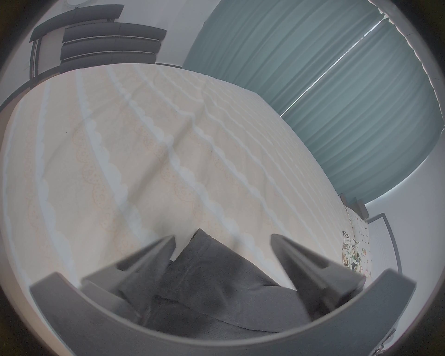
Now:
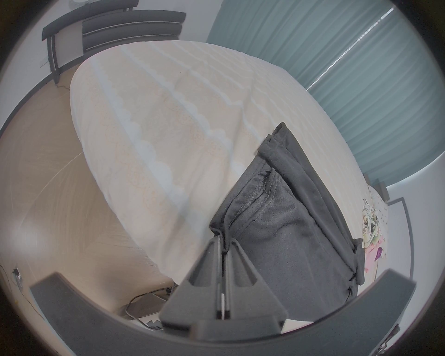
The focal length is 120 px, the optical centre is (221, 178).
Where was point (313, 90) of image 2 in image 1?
[288, 115]
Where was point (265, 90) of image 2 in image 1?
[213, 129]
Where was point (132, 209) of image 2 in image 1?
moved
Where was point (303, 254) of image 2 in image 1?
out of view
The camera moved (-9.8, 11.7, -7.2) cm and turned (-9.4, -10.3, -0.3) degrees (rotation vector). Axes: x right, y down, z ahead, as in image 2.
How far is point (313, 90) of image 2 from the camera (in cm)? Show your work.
Same point in image 1: (288, 115)
Lens distortion: too large to triangulate
Depth ≈ 96.6 cm
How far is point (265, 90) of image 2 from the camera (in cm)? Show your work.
Same point in image 1: (213, 129)
Lens distortion: too large to triangulate
Depth ≈ 28.1 cm
